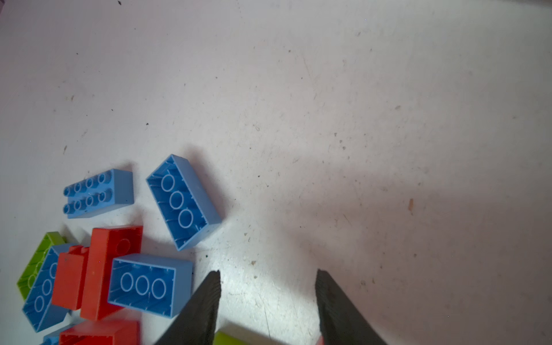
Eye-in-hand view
<question>If a pointer moved straight across the picture from right to left, would it pass the green brick at (52,239) before the blue brick at (192,218)?
A: yes
B: no</question>
<answer>B</answer>
<question>If the camera photo were rotated 360 degrees, which side of the blue brick at (192,218) would the green brick at (52,239) appear on: left or right?
A: left
B: right</question>
<answer>A</answer>
